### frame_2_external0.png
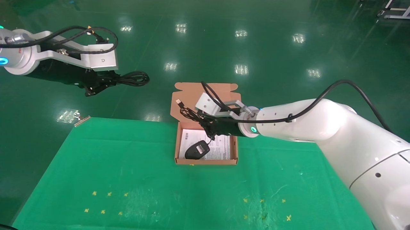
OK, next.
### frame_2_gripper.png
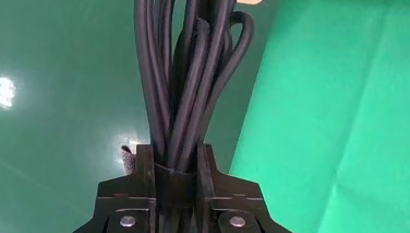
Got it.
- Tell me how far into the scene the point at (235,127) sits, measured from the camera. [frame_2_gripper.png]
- 55.3 centimetres
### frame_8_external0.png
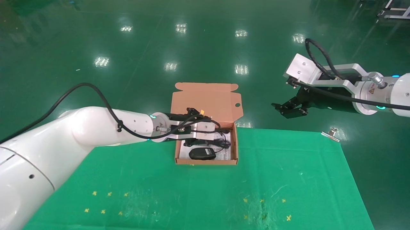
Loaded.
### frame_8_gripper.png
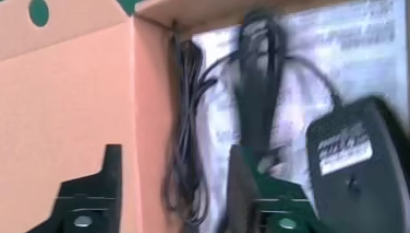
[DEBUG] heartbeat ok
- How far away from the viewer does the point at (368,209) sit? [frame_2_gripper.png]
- 48.6 centimetres
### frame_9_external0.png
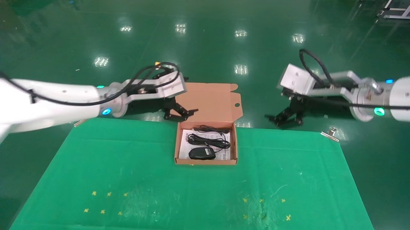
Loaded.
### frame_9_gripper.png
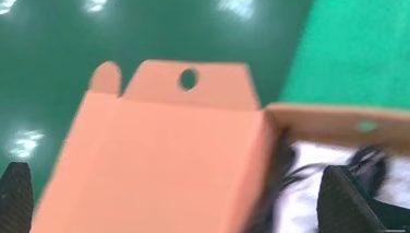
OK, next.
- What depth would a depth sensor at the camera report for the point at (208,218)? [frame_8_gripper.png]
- 33.1 centimetres
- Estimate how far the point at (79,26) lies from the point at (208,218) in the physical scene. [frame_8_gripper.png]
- 17.0 centimetres
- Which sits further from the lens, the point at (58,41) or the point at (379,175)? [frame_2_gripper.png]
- the point at (58,41)
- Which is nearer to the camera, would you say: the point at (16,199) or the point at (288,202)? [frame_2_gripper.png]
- the point at (288,202)
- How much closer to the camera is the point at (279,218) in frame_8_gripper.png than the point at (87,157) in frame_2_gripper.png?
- 53.4 centimetres
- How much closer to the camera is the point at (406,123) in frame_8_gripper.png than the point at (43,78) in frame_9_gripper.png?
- 39.6 centimetres
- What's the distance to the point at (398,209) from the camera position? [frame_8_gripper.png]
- 24.6 centimetres
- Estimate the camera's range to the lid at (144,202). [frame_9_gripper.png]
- 46.8 centimetres
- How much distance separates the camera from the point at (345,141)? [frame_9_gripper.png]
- 44.6 centimetres
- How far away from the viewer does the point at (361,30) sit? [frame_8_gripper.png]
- 28.7 centimetres
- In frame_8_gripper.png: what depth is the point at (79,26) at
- 35.1 centimetres
